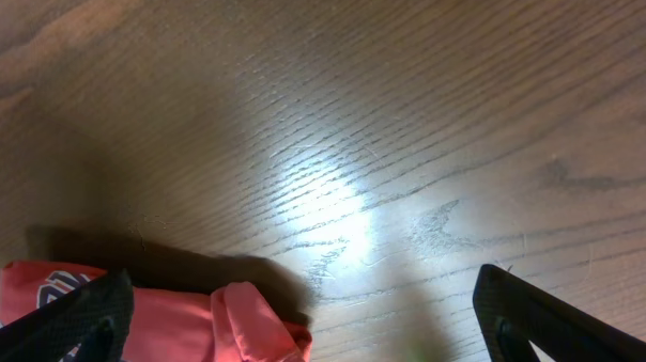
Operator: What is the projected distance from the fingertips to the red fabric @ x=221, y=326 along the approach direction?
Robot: 88 mm
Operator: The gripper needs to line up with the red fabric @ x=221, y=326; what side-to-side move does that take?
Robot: Left 51 mm
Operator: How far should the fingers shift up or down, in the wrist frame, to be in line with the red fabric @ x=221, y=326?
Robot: Down 114 mm
